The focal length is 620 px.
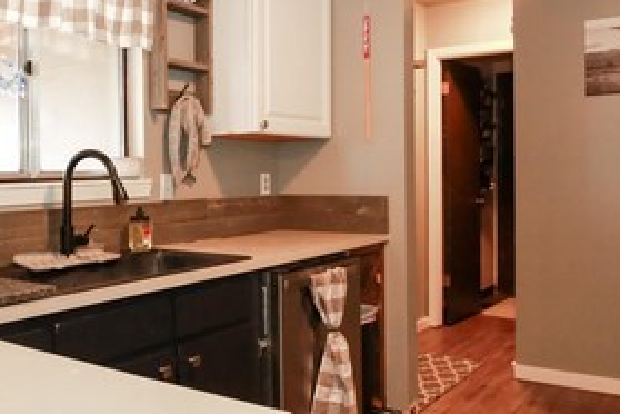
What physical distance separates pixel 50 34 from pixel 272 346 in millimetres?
1421

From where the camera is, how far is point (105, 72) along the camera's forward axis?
2493 millimetres

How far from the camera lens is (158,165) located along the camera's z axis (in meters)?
2.59

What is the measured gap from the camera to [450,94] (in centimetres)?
463

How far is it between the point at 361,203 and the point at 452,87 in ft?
6.61

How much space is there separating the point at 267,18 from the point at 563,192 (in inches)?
75.9

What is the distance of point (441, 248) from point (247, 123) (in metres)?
2.42

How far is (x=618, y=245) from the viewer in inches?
133

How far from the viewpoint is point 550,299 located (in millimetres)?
3568

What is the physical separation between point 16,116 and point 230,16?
0.99 meters

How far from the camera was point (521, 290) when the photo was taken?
365 cm

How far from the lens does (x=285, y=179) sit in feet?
10.6

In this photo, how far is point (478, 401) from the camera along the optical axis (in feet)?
10.7

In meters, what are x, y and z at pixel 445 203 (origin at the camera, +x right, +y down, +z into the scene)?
(0.98, -0.03, 4.63)

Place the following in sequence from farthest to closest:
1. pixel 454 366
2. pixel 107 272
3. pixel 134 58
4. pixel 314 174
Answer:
pixel 454 366 → pixel 314 174 → pixel 134 58 → pixel 107 272

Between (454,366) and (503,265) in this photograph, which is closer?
(454,366)

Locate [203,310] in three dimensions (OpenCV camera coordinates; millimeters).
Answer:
(-342, 323, 1957)

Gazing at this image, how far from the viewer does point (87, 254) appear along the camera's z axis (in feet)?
6.79

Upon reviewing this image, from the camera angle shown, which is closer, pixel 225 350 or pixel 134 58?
pixel 225 350

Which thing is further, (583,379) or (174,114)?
(583,379)

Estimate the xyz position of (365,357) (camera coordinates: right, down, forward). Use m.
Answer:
(0.24, 0.67, 2.86)

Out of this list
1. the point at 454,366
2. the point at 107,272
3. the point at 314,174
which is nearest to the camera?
the point at 107,272

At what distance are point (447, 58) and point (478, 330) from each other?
1995mm
